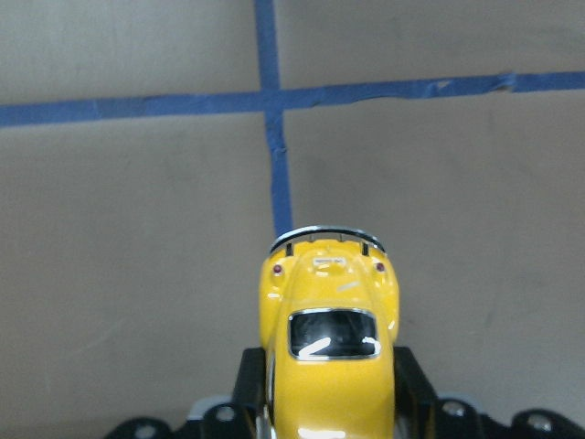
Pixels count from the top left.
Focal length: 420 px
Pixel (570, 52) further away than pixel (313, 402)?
Yes

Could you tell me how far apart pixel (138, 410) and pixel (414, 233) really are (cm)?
Around 17.2cm

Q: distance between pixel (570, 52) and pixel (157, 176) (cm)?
Around 23.6cm

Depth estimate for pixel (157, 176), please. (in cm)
Around 21.1cm

